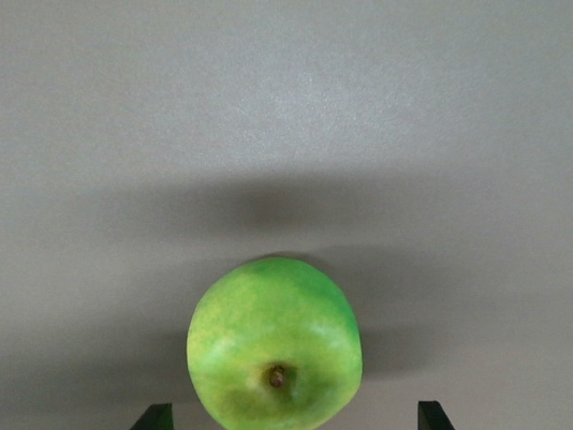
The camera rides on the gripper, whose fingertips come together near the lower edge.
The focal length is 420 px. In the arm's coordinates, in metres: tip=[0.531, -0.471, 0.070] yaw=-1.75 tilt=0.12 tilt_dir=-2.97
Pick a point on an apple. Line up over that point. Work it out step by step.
Apple: pixel (275, 362)
Going straight down, the gripper lands at: (296, 393)
Gap right in the image ~ -0.008 m
Gap up in the image ~ 0.015 m
Image right, in the arm's axes = (cos(yaw), sin(yaw)) = (cos(-1.75), sin(-1.75)) = (-0.178, -0.984)
Image up, in the arm's axes = (-sin(yaw), cos(yaw)) = (0.984, -0.178)
Move = gap right * image right + gap up * image up = -0.008 * (-0.178, -0.984) + 0.015 * (0.984, -0.178) = (0.016, 0.005) m
New position = tip + move = (0.531, -0.471) + (0.016, 0.005) = (0.547, -0.466) m
Length of the move = sqrt(0.016**2 + 0.005**2) = 0.017 m
Lined up before the move (within 0.02 m)? 0.017 < 0.02, so yes
